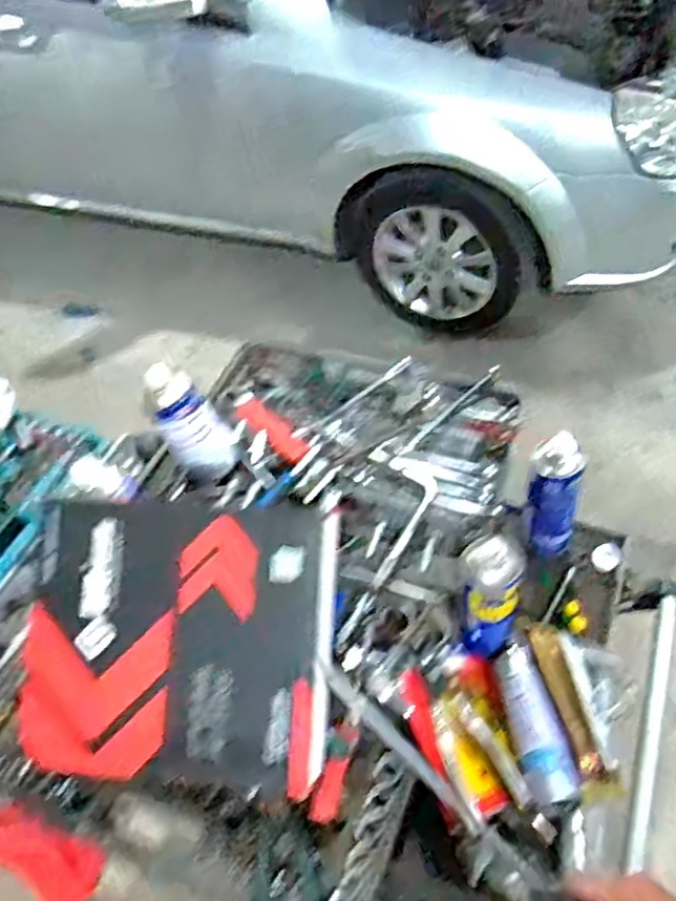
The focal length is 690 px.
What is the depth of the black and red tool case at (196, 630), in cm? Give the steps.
Endpoints: (21, 649), (332, 649)
True span: about 30.4 cm
Apparent span = 332 - 21 = 311 px
Depth = focal length * true span / apparent span = 690 * 30.4 / 311 = 67.4 cm
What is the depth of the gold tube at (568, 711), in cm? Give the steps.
Endpoints: (539, 623), (603, 784)
True span: about 18.7 cm
Apparent span = sqrt((603 - 539)^2 + (784 - 623)^2) = 173 px
Depth = focal length * true span / apparent span = 690 * 18.7 / 173 = 74.6 cm
